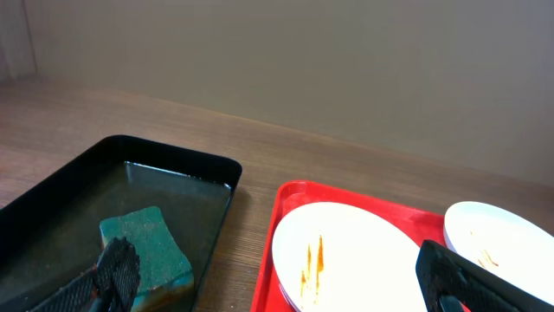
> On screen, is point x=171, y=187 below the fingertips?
No.
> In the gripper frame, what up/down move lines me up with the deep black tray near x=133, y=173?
0.113 m down.
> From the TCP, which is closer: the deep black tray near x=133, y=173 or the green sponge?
The green sponge.
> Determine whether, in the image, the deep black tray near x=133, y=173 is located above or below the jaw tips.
Above.
